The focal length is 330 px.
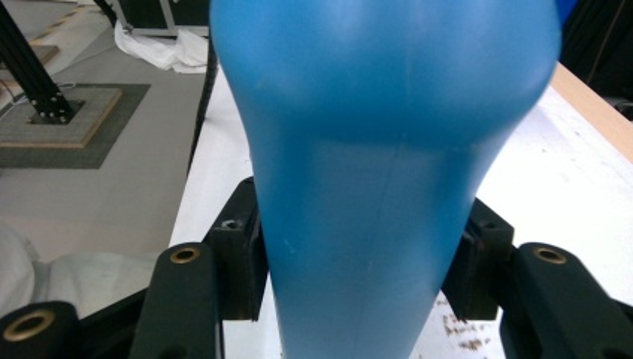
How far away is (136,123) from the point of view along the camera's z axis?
144.9cm

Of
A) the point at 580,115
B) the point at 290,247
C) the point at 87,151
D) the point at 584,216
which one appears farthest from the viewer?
the point at 87,151

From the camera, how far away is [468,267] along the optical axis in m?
0.077

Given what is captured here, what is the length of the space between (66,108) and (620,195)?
1811mm

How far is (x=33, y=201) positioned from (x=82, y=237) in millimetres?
282

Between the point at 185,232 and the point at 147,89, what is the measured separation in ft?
5.295

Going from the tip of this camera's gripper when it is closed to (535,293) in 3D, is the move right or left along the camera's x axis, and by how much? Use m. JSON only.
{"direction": "right", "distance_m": 0.031}

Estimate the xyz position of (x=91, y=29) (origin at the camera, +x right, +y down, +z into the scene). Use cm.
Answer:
(-146.7, -98.0, 210.7)

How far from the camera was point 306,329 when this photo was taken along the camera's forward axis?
8.5 cm

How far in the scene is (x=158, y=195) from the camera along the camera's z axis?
1168 mm

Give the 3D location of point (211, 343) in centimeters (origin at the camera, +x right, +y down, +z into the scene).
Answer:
(-1.5, 2.4, 4.6)

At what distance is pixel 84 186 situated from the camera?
3.910 feet

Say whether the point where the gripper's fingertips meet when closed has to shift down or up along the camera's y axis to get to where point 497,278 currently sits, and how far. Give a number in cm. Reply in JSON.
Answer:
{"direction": "down", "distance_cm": 1.7}

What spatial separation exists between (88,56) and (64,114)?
0.663 metres

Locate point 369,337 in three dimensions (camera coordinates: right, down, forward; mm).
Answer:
(14, 40, 83)

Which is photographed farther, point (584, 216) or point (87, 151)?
point (87, 151)

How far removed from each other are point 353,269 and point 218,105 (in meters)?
0.408

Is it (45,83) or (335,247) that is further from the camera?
(45,83)

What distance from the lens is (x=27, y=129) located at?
1.375 metres

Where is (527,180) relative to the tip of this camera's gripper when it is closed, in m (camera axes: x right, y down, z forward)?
(0.220, -0.005, 0.236)

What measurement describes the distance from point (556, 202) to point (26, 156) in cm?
171.2

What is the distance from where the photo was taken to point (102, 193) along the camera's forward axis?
1.172 meters

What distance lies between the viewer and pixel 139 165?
4.167 feet

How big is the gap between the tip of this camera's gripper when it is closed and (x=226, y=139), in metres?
0.300

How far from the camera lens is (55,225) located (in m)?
1.079

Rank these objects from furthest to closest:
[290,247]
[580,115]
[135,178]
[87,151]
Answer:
[87,151], [135,178], [580,115], [290,247]

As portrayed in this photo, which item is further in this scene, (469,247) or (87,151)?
(87,151)
